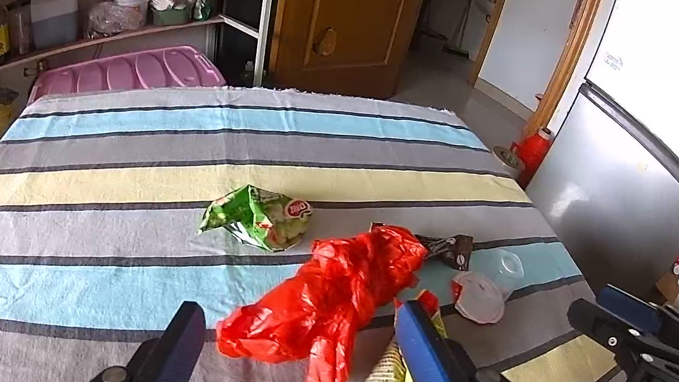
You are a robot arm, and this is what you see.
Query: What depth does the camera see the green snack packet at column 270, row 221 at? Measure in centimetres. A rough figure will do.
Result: 20 centimetres
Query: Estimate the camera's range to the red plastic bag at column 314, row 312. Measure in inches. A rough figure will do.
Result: 6 inches
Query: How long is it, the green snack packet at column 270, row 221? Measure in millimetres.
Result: 63 millimetres
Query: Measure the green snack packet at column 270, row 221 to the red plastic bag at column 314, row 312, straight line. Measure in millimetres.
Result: 62 millimetres
